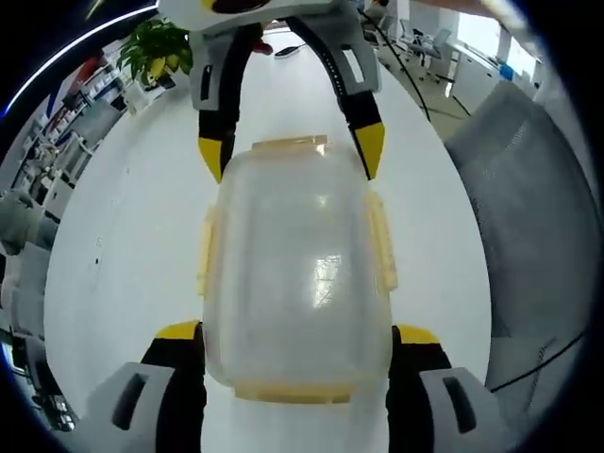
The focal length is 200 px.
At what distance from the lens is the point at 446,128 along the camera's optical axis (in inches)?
51.88

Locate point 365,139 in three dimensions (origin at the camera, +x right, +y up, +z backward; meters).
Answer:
(0.044, 0.063, -0.117)

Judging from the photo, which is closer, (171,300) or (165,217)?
(171,300)

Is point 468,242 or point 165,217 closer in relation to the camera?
point 468,242

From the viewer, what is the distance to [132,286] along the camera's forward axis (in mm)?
195

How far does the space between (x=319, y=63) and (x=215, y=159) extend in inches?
19.21

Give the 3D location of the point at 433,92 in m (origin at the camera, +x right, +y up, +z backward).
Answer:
(1.706, 1.781, -1.604)

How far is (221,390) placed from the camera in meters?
0.139

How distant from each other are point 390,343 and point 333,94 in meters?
0.383

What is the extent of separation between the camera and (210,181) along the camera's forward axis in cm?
24.3

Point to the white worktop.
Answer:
(124,255)

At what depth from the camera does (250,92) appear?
0.345m

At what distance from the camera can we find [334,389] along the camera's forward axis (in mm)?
86

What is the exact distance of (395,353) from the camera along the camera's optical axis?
7.7cm

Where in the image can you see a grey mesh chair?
[538, 216]

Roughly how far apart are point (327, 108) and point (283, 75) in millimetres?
207

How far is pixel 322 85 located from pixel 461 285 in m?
0.414

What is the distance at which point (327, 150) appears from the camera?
0.517ft

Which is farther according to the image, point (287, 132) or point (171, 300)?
point (287, 132)
